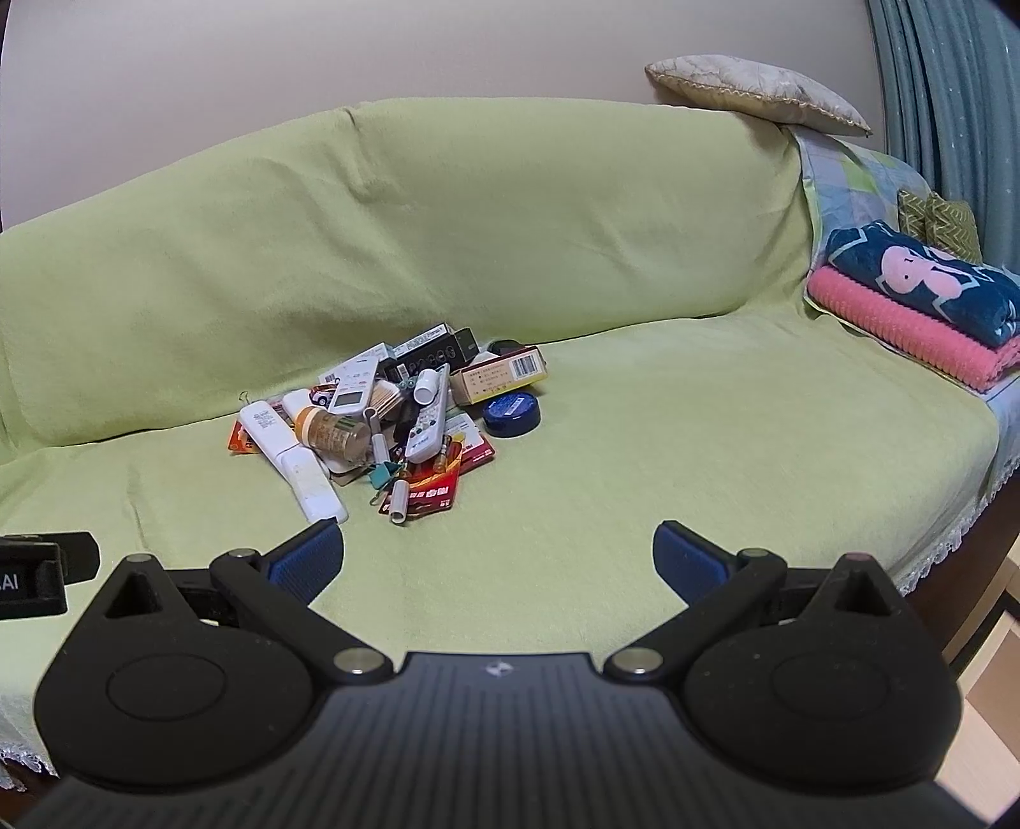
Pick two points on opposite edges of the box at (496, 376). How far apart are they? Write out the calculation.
Actual size: about 12.3 cm
Endpoints: (450, 392), (544, 360)
Size in pixels = sqrt((544 - 450)^2 + (392 - 360)^2) = 99 px
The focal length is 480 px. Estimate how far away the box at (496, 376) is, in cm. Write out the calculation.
Depth = focal length * actual size / size in pixels = 480 * 12.3 / 99 = 59.6 cm
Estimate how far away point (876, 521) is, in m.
0.36
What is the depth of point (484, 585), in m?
0.37
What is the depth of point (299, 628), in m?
0.06
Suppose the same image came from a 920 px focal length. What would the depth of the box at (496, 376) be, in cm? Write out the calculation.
Depth = focal length * actual size / size in pixels = 920 * 12.3 / 99 = 114.3 cm
